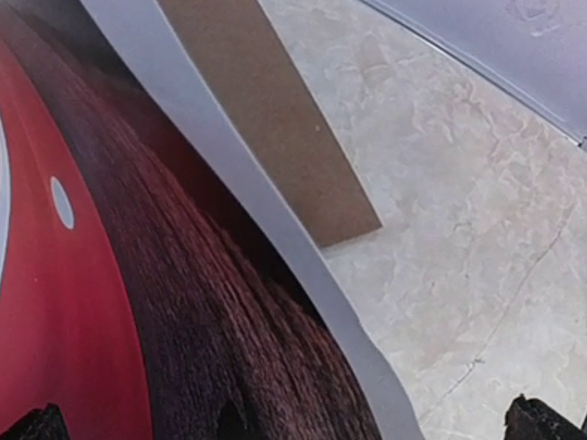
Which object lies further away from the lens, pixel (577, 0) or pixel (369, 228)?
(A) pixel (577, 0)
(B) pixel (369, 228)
A
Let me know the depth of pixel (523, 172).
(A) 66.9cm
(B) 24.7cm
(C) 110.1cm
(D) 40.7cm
D
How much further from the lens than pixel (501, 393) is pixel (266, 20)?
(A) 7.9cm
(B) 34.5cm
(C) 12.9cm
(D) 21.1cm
C
